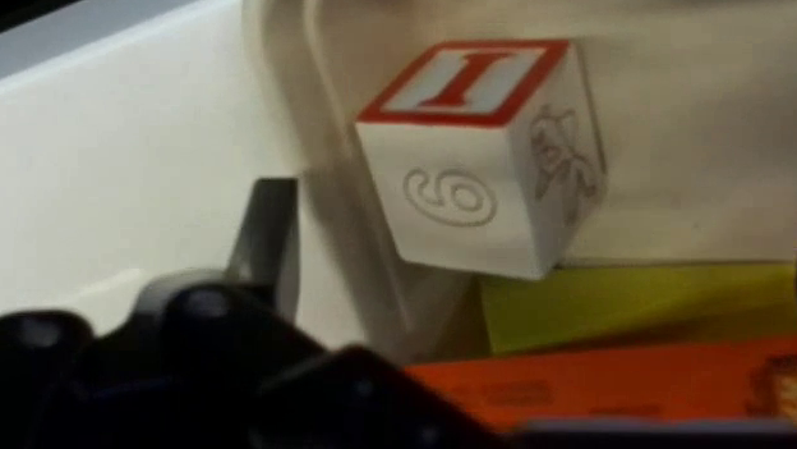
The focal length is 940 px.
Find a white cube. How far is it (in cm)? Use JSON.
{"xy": [474, 126], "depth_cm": 13.9}
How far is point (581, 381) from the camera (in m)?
0.16
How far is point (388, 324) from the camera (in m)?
0.18
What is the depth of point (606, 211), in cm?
17.5
